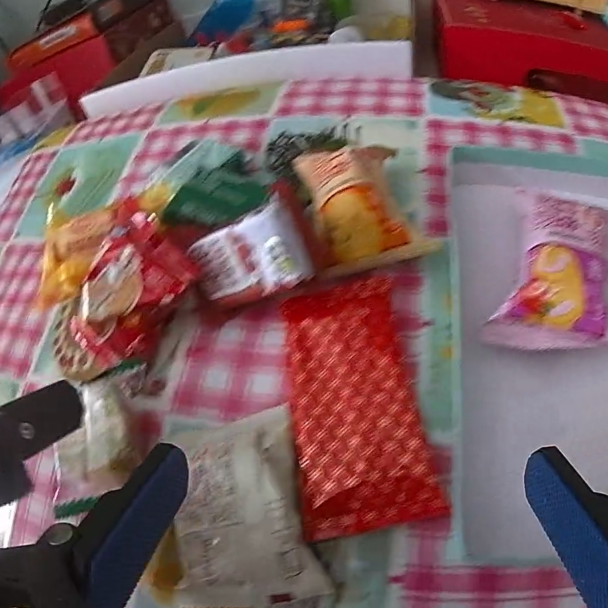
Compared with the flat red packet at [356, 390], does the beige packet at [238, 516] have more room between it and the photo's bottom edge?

no

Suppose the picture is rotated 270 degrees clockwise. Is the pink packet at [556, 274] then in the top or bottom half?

top

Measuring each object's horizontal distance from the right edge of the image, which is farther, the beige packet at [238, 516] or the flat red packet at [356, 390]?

the beige packet

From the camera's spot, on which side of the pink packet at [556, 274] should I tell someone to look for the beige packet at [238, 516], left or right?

left

